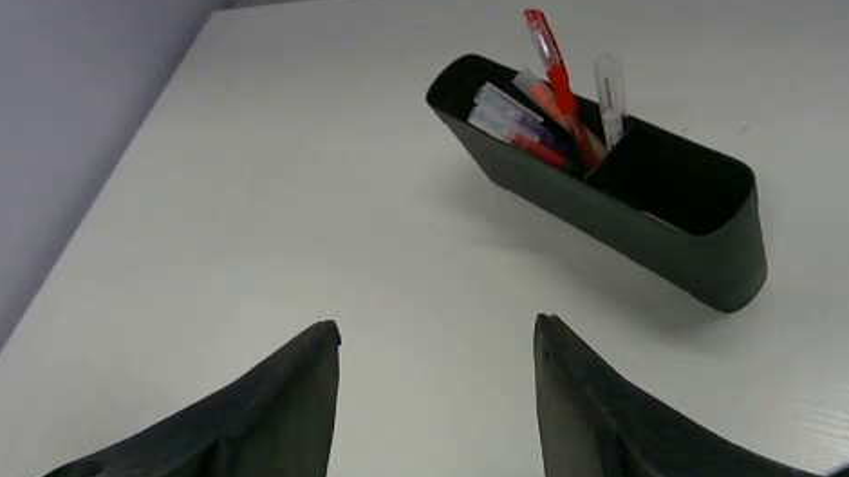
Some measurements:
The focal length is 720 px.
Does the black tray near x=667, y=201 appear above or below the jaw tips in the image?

In the image, the black tray near x=667, y=201 is above the jaw tips.

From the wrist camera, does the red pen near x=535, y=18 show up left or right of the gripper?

The red pen near x=535, y=18? right.

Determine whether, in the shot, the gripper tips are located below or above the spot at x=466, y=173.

The gripper tips appear below the spot at x=466, y=173 in the shot.

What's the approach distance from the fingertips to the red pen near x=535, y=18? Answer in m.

Still 0.292 m.

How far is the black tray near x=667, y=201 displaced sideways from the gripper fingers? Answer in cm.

Close to 13.4 cm to the right.

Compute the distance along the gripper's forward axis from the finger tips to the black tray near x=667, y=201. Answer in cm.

Something like 22.0 cm.

